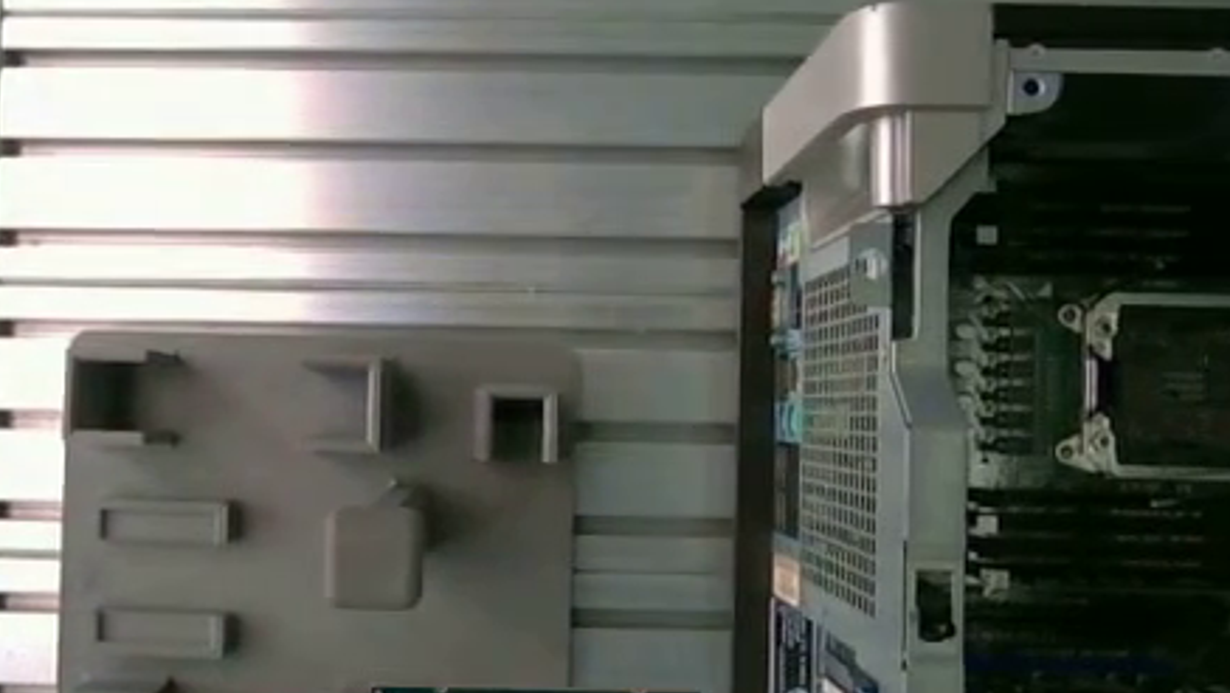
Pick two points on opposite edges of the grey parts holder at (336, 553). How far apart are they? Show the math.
Real size ≈ 21.7 cm
Edges: (64, 571), (571, 584)
Apparent size = √((571 - 64)² + (584 - 571)²) = 507 px
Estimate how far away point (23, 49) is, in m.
0.495
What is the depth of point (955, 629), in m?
0.304
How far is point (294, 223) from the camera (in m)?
0.487
